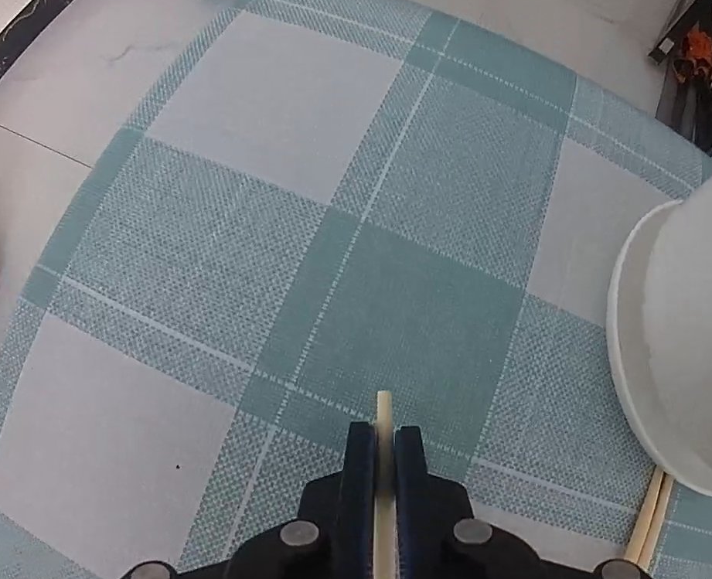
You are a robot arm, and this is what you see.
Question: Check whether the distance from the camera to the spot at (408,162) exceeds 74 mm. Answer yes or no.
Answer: yes

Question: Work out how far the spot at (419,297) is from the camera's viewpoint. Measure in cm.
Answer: 14.5 cm

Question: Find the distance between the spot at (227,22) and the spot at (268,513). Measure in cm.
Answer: 18.3 cm

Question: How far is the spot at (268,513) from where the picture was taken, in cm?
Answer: 12.3 cm

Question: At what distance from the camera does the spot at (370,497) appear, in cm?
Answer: 8.5 cm

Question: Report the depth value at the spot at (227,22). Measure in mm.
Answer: 171 mm

